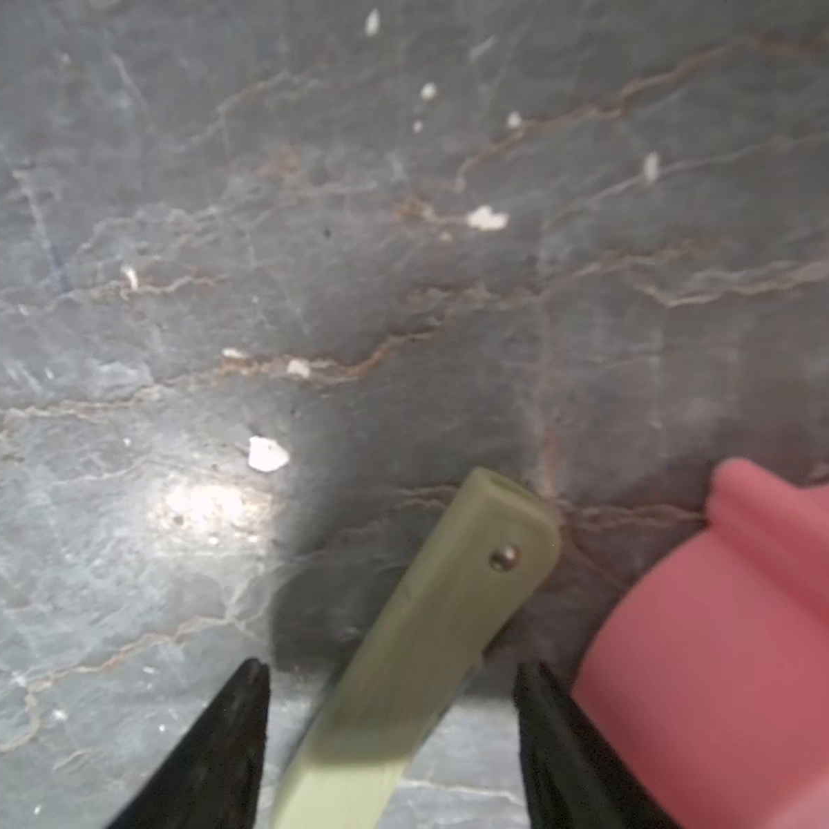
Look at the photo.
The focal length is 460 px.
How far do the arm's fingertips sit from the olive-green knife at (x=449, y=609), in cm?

2.1 centimeters

